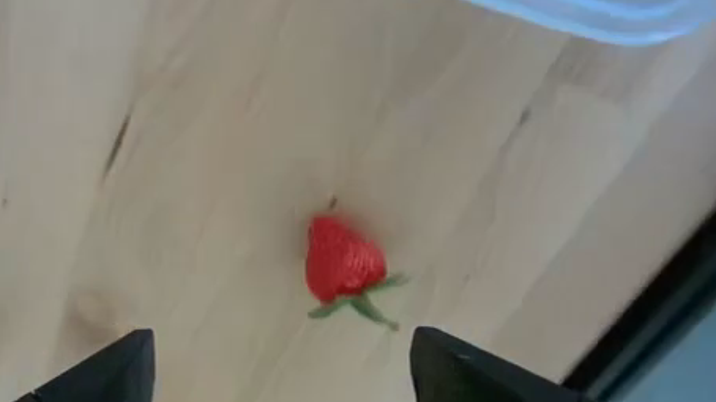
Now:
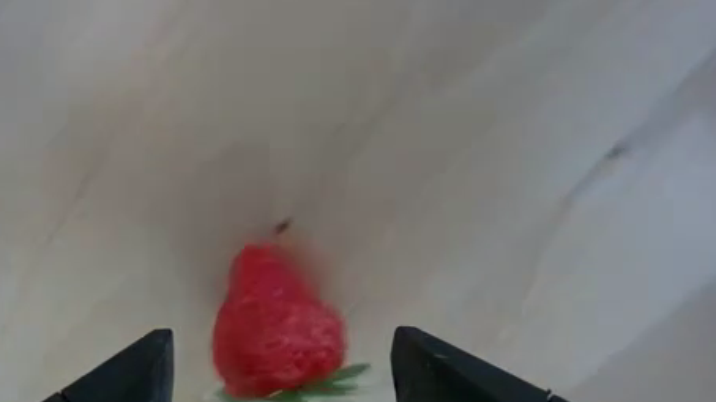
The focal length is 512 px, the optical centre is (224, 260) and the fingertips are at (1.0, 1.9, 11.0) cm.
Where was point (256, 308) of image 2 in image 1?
[327, 251]
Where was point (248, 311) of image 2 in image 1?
[322, 251]
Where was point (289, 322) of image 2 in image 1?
[348, 255]
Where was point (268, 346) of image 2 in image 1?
[339, 269]
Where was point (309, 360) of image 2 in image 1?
[365, 273]
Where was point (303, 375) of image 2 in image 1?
[362, 282]
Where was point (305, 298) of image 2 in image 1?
[354, 238]
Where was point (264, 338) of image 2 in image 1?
[333, 263]
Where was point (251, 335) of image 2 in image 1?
[326, 263]
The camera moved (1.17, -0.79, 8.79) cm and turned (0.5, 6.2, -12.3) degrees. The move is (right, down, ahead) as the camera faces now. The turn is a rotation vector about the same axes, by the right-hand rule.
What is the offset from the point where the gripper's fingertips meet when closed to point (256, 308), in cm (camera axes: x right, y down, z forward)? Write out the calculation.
Match in image 1: (327, 251)
Lens distortion: small
With the camera's turn undone = (327, 251) rotated by (-0.5, -6.2, 12.3) degrees = (270, 271)
Parallax in y = 271 - 308 = -37 px
Pixels from centre = 271 - 260 = 11 px
Depth = (focal length * move down - pixels from centre * move ahead) / parallax = (512 * (-0.79) - 11 * 8.79) / (-37) = (-404.48 - 96.69) / (-37) = -501.17 / (-37) = 13.5 cm
Right of the camera = (x - centre x) * depth / focal length = (256 - 224) * 13.5 / 512 = 0.8 cm
Down from the camera = (y - centre y) * depth / focal length = (308 - 260) * 13.5 / 512 = 1.3 cm
Offset = (right, down, depth) - fingertips = (0.8, 1.3, 13.5) - (1.0, 1.9, 11.0) = (-0.2, -0.6, 2.5) cm
Between the fingers? no
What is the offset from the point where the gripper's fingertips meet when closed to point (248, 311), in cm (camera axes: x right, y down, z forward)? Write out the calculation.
Match in image 1: (322, 251)
Lens distortion: small
With the camera's turn undone = (322, 251) rotated by (-0.5, -6.2, 12.3) degrees = (265, 270)
Parallax in y = 270 - 311 = -41 px
Pixels from centre = 270 - 260 = 10 px
Depth = (focal length * move down - pixels from centre * move ahead) / parallax = (512 * (-0.79) - 10 * 8.79) / (-41) = (-404.48 - 87.9) / (-41) = -492.38 / (-41) = 12.0 cm
Right of the camera = (x - centre x) * depth / focal length = (248 - 224) * 12.0 / 512 = 0.6 cm
Down from the camera = (y - centre y) * depth / focal length = (311 - 260) * 12.0 / 512 = 1.2 cm
Offset = (right, down, depth) - fingertips = (0.6, 1.2, 12.0) - (1.0, 1.9, 11.0) = (-0.4, -0.7, 1.0) cm
Between the fingers? maybe
